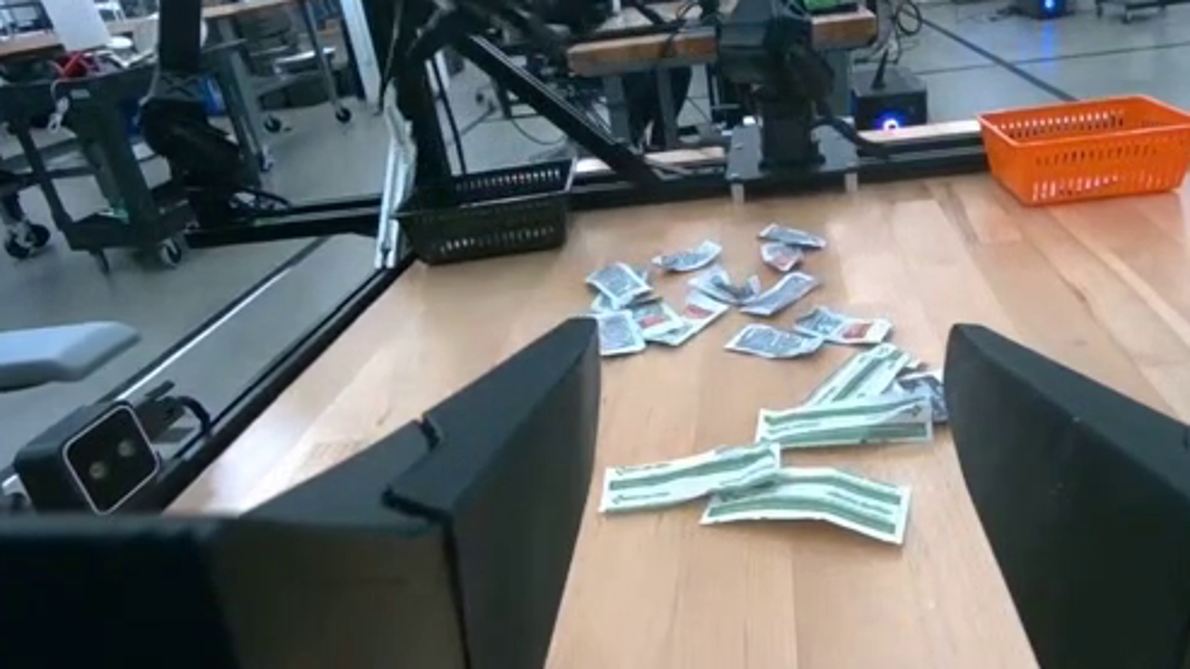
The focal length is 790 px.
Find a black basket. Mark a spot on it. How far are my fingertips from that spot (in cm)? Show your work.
Where the fingertips would meet: at (776, 376), depth ≈ 10.9 cm
Black basket: at (496, 216), depth ≈ 67.9 cm
Forward = object depth - fingertip depth = 67.9 - 10.9 = 57.0 cm
Right of the fingertips ≈ -18.7 cm
Down from the fingertips ≈ -4.1 cm
Straight-line distance = √(forward² + right² + down²) = √(57.0² + (-18.7)² + (-4.1)²) = 60.1 cm
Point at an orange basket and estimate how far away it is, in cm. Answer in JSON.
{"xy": [1092, 148], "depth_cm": 62.7}
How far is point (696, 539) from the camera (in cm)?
33.6
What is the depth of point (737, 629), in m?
0.290
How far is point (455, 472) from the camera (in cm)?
6.5
